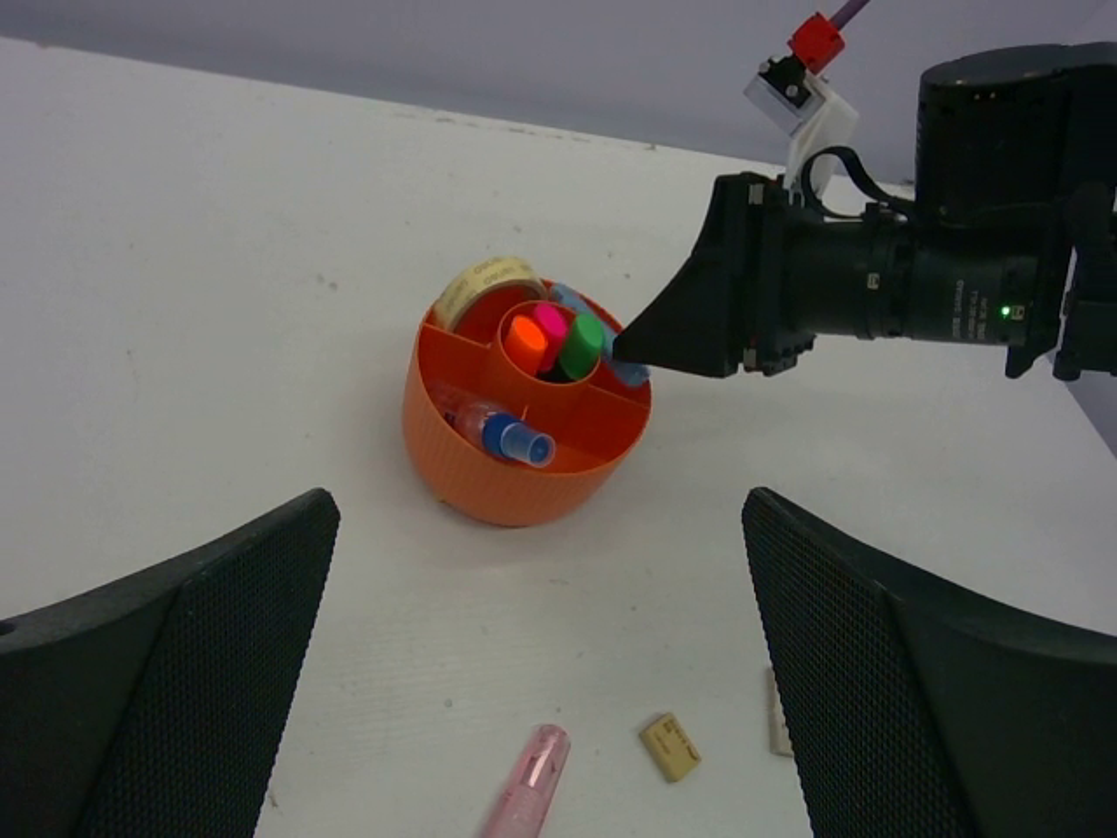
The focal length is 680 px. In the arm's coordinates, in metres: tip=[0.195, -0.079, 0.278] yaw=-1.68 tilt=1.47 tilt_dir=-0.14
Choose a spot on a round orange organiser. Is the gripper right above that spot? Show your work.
Round orange organiser: at (596, 418)
Going straight down, the gripper lands at: (394, 758)
Gap right in the image ≈ 0.091 m
Gap up in the image ≈ 0.189 m
Image right, in the arm's axes = (cos(yaw), sin(yaw)) = (cos(-1.68), sin(-1.68)) = (-0.109, -0.994)
Image up, in the arm's axes = (-sin(yaw), cos(yaw)) = (0.994, -0.109)
Move = gap right × image right + gap up × image up = 0.091 × (-0.109, -0.994) + 0.189 × (0.994, -0.109) = (0.178, -0.111) m
New position = tip + move = (0.195, -0.079) + (0.178, -0.111) = (0.373, -0.190) m
Length of the move = √(0.178² + (-0.111)²) = 0.210 m
Lined up (within 0.02 m)? 0.210 ≥ 0.02, so no
